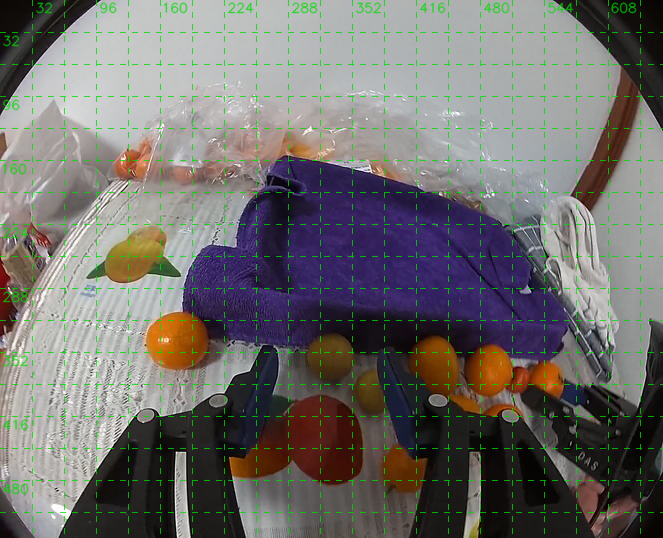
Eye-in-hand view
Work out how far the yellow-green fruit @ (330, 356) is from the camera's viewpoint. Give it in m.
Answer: around 0.134 m
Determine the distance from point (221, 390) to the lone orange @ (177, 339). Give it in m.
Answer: around 0.037 m
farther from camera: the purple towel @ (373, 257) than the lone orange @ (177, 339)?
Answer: yes
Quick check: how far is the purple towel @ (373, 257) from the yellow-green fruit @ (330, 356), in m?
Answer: around 0.119 m
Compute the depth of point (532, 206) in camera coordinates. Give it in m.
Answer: around 0.300 m
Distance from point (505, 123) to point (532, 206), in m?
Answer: around 0.168 m
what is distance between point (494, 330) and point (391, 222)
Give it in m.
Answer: around 0.167 m
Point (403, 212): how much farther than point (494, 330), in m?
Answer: around 0.138 m
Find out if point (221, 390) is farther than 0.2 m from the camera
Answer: no
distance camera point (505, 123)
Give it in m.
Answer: around 0.308 m
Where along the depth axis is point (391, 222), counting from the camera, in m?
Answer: around 0.278 m
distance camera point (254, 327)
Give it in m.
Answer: around 0.138 m
